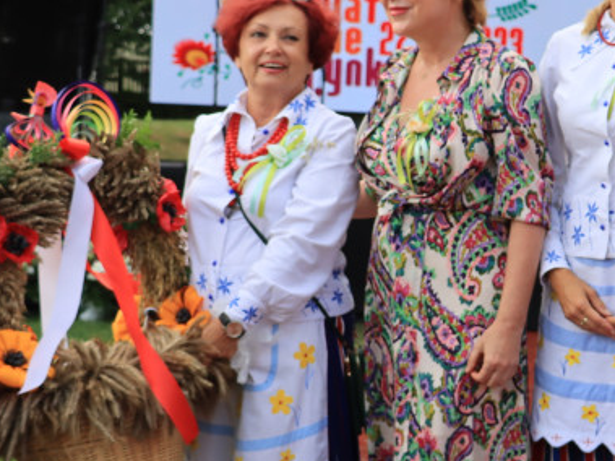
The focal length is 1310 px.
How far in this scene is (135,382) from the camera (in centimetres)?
268

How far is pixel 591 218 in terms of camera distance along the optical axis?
2.75m

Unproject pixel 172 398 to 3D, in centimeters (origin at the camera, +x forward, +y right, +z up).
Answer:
(274, -28, -35)

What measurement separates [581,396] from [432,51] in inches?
32.1

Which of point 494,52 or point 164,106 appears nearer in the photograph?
point 494,52

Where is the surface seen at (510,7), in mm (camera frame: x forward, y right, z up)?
(9628, 1486, 1628)

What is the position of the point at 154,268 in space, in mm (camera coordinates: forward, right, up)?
(3085, -349, -90)

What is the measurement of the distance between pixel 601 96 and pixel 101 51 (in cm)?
795

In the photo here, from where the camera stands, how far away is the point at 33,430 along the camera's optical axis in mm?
2638

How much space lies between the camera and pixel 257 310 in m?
2.86

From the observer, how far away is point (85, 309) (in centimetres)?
886

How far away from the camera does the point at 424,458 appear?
279 centimetres

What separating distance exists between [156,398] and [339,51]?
23.1 ft

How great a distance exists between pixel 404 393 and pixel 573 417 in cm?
37

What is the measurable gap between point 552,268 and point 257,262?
0.65 meters

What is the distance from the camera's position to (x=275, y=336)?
2957mm

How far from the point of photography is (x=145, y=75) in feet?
34.8

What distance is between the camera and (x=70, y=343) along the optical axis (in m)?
2.76

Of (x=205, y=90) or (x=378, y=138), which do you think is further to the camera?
(x=205, y=90)

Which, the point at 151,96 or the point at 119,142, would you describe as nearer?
the point at 119,142

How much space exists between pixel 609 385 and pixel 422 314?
16.8 inches
